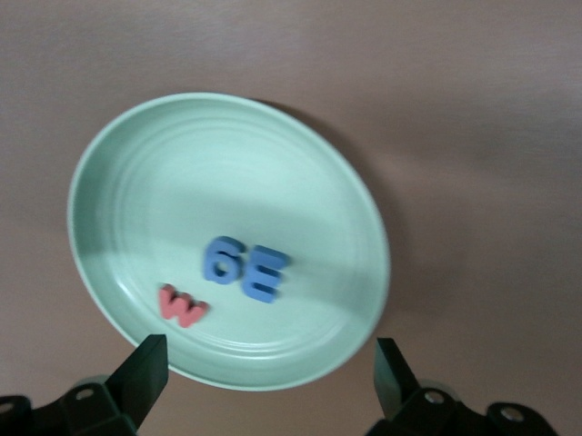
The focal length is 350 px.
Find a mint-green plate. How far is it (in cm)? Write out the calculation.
Position in the image: (188, 170)
Endpoints: (87, 150), (371, 332)
Span in the image = √((371 - 87)² + (332 - 150)²) = 337 px
Physical span ≈ 19.4 cm
Distance from the camera = focal length · physical span / span in the image = 350 · 19.4 / 337 = 20.1 cm
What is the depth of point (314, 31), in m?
0.180
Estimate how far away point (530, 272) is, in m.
0.208
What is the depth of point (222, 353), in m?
0.261
